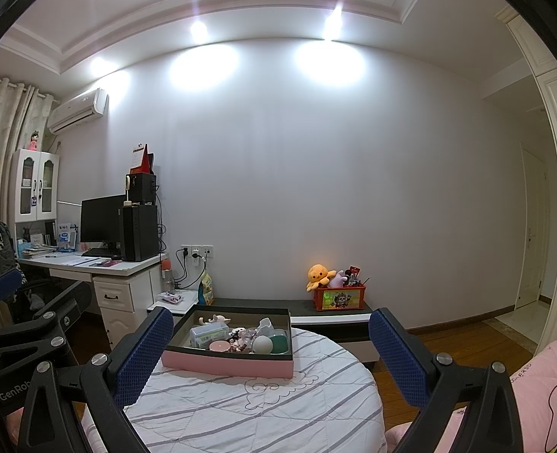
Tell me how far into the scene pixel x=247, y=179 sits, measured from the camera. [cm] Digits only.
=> 156.4
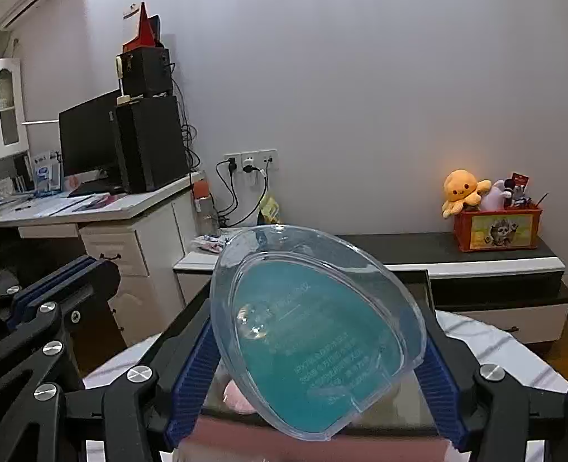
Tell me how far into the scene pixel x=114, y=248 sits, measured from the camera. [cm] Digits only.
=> 112.6
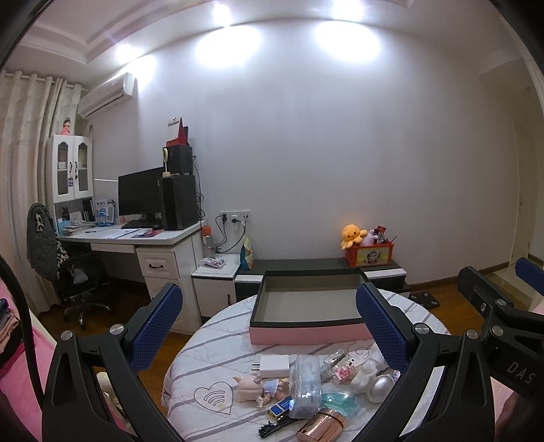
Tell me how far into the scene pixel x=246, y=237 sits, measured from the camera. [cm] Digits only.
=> 152.2
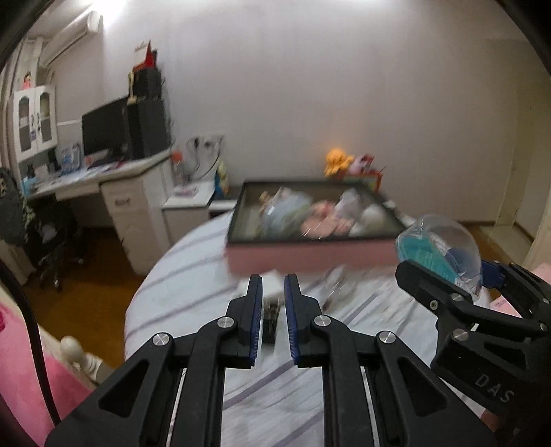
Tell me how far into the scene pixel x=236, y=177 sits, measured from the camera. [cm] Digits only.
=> 143.6
